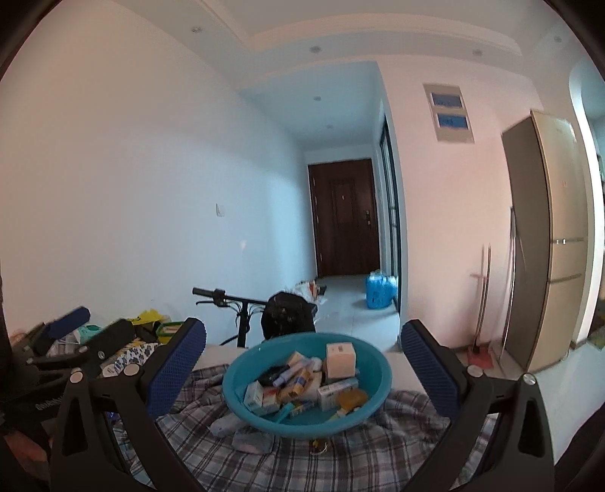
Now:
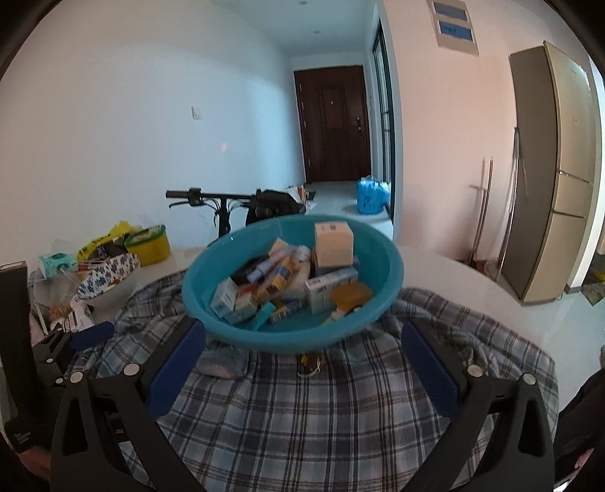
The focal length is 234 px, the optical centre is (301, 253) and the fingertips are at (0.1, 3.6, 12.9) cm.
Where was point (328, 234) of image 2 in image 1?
[336, 355]
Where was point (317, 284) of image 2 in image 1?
[326, 390]
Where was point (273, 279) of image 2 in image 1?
[293, 386]
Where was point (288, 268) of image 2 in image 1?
[304, 378]
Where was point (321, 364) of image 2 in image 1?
[327, 446]
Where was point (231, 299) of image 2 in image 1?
[259, 399]
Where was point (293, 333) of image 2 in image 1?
[307, 426]
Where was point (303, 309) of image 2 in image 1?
[315, 407]
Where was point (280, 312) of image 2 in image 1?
[297, 409]
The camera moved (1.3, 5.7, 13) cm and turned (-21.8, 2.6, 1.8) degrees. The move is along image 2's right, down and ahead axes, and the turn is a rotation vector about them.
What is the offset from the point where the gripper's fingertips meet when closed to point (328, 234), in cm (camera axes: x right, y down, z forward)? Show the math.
In image 1: (336, 355)
Lens distortion: too large to triangulate
Depth by eye ~ 35.7 cm
Right of the camera = (x - centre x) * depth / focal length = (328 - 301) * 35.7 / 234 = 4.1 cm
Down from the camera = (y - centre y) * depth / focal length = (234 - 253) * 35.7 / 234 = -2.9 cm
From the fingertips = (right, down, depth) - fingertips = (4.1, -2.9, 35.7) - (0.1, 3.6, 12.9) = (4.0, -6.5, 22.8) cm
Between the fingers? no
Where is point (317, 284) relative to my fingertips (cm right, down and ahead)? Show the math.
In image 1: (326, 390)
Lens distortion: too large to triangulate
Depth by eye ~ 35.6 cm
Right of the camera = (x - centre x) * depth / focal length = (317 - 301) * 35.6 / 234 = 2.4 cm
Down from the camera = (y - centre y) * depth / focal length = (284 - 253) * 35.6 / 234 = 4.7 cm
From the fingertips = (right, down, depth) - fingertips = (2.4, 4.7, 35.6) - (0.1, 3.6, 12.9) = (2.3, 1.1, 22.7) cm
Between the fingers? no
